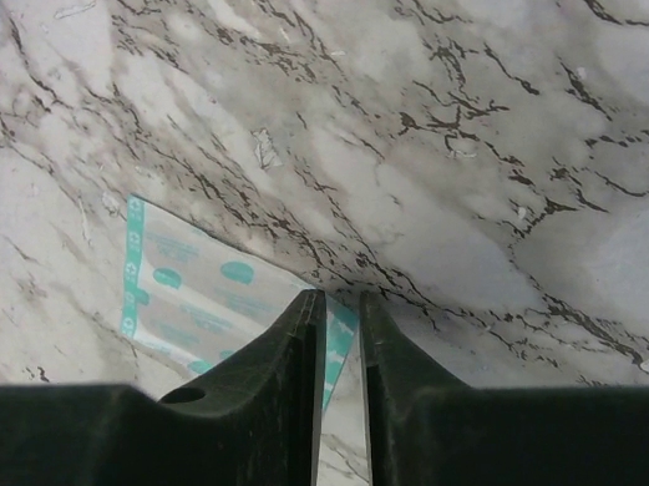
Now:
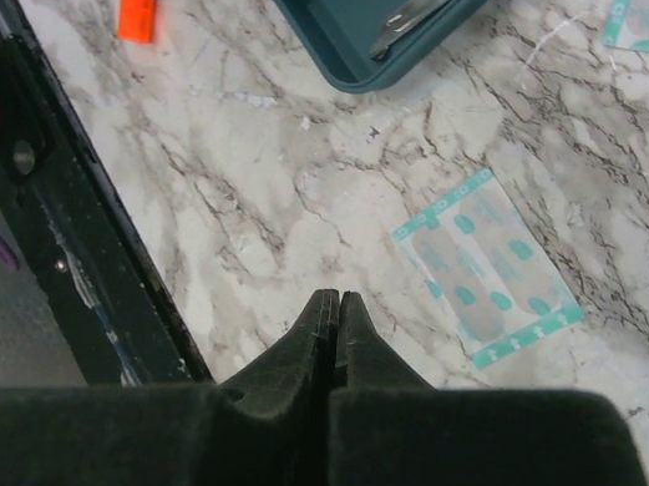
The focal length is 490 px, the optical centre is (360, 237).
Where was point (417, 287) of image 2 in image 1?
[132, 297]
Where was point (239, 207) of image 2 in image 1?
out of view
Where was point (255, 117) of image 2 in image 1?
out of view
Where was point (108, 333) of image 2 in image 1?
out of view
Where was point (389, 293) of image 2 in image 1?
[107, 312]
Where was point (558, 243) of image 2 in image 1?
[262, 199]
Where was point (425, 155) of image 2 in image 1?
[47, 107]
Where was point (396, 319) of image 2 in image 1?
[131, 342]
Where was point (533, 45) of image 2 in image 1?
out of view
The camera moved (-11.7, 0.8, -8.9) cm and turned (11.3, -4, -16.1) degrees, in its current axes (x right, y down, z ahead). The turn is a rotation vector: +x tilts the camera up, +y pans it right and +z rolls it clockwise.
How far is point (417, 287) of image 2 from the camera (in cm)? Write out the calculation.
Same point in image 1: (132, 297)
Lens distortion: small
Corrected for the turn = (132, 297) rotated by (-11.3, 4, 16.1) degrees = (145, 332)
Shift in x = 145 - 417 = -272 px
Pixels from centre = 145 - 360 = -215 px
Depth = (focal length * move right - pixels from centre * move ahead) / shift = (490 * (-11.7) - (-215) * (-8.9)) / (-272) = (-5733 - 1913.5) / (-272) = -7646.5 / (-272) = 28.1 cm
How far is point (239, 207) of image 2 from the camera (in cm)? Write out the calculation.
Same point in image 1: out of view, so can't triangulate
Estimated depth: about 33.1 cm
